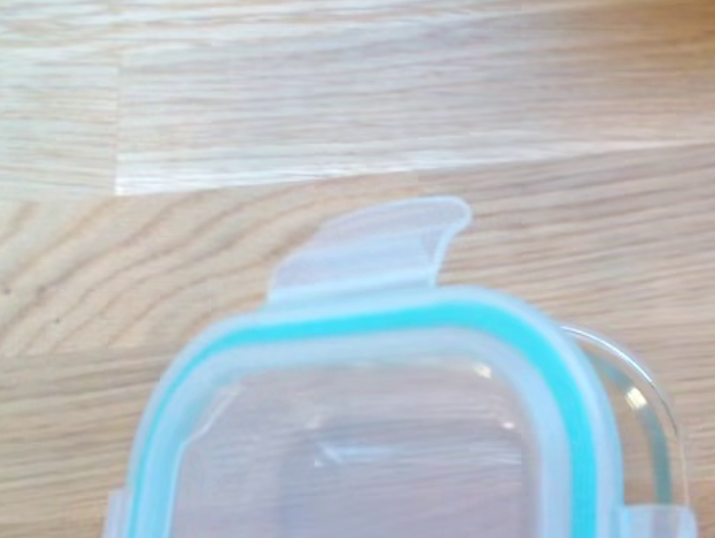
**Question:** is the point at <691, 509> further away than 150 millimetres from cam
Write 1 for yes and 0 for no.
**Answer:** 1

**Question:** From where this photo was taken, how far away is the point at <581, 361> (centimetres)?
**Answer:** 28.3 centimetres.

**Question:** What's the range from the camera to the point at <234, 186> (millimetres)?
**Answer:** 320 millimetres.

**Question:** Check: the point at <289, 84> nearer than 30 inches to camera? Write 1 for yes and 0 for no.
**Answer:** 1

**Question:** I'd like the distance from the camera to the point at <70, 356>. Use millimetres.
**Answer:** 315 millimetres.

